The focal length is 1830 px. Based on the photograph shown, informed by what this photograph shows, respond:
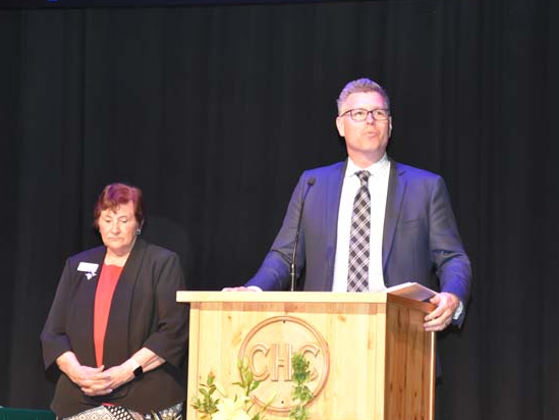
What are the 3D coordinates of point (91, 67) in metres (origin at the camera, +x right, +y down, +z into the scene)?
(-1.02, -0.77, 9.90)

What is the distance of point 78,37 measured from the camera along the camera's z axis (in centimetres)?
997

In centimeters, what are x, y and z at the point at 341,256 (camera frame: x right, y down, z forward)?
(22, 16, 640)

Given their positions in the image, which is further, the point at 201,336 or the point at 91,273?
the point at 91,273

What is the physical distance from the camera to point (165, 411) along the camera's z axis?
752 centimetres

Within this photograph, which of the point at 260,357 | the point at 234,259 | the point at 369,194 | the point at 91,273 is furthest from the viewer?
the point at 234,259

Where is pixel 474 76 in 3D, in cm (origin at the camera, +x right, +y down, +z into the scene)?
(96, -65, 899)

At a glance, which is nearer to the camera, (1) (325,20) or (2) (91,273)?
(2) (91,273)

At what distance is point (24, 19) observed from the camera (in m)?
10.1

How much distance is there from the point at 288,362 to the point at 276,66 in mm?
4516

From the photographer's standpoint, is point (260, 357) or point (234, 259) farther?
point (234, 259)

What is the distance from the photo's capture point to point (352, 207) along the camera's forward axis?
21.5ft

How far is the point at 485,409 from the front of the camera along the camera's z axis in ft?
28.2

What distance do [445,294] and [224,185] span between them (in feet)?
12.6

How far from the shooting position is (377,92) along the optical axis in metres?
6.69

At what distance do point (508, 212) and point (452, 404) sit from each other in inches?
37.5

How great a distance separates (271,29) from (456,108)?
3.76 ft

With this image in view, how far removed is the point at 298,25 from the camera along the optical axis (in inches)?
372

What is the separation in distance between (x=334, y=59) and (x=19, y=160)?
1.90 metres

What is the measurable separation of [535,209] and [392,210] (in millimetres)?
2398

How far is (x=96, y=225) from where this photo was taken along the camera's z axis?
26.9ft

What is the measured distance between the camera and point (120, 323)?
7.71 meters

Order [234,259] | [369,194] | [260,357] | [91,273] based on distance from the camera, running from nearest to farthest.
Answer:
[260,357] → [369,194] → [91,273] → [234,259]
